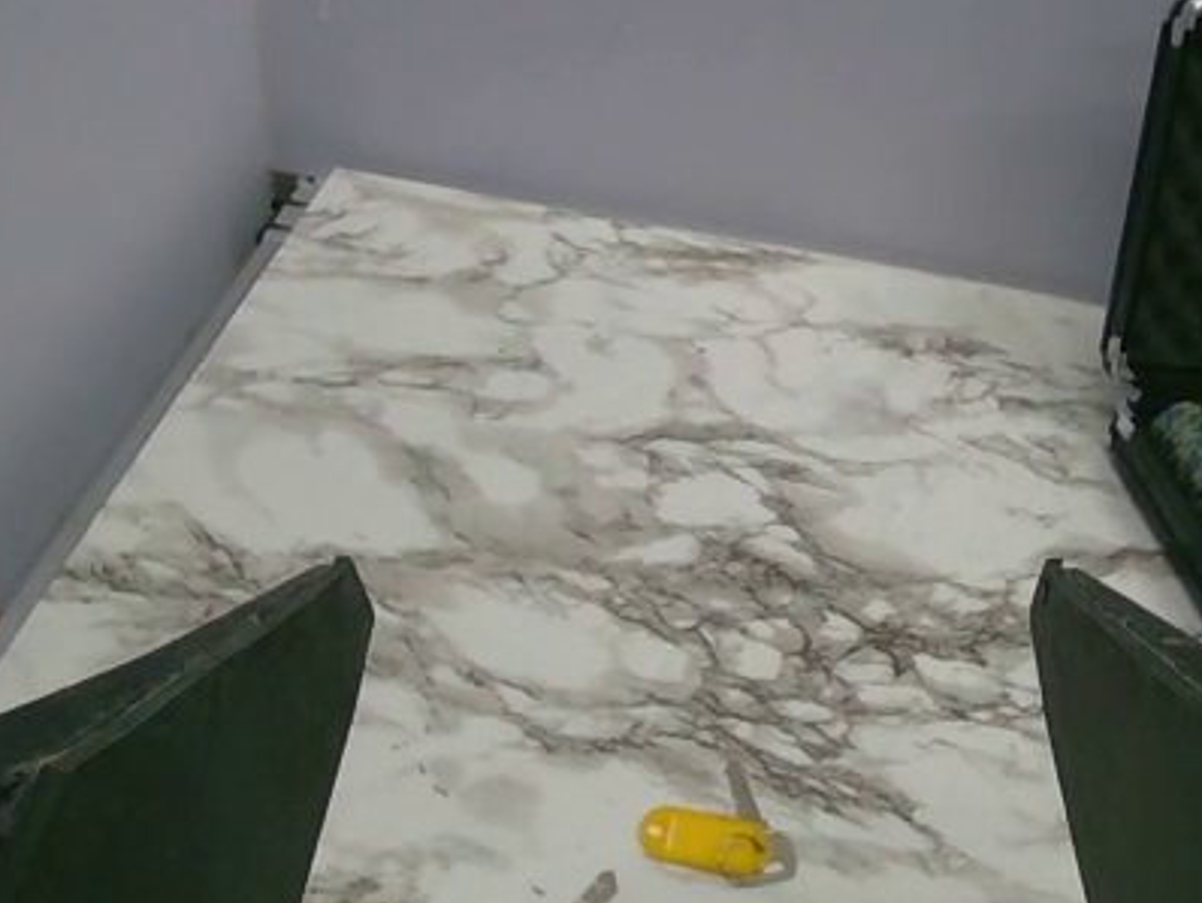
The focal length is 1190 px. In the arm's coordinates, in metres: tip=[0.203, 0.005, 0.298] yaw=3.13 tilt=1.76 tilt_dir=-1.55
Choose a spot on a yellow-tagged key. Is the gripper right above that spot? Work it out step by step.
Yellow-tagged key: at (723, 844)
Spot straight below the gripper: below the picture
Gap right in the picture ≈ 0.045 m
Gap up in the picture ≈ 0.144 m
Picture right, in the arm's axes = (cos(yaw), sin(yaw)) = (cos(3.13), sin(3.13)) = (-1.000, 0.012)
Picture up, in the arm's axes = (-sin(yaw), cos(yaw)) = (-0.012, -1.000)
Move = gap right × picture right + gap up × picture up = 0.045 × (-1.000, 0.012) + 0.144 × (-0.012, -1.000) = (-0.047, -0.143) m
Target = tip + move = (0.203, 0.005) + (-0.047, -0.143) = (0.156, -0.138) m
Distance to move = √((-0.047)² + (-0.143)²) = 0.151 m
Lined up (within 0.02 m)? 0.151 ≥ 0.02, so no
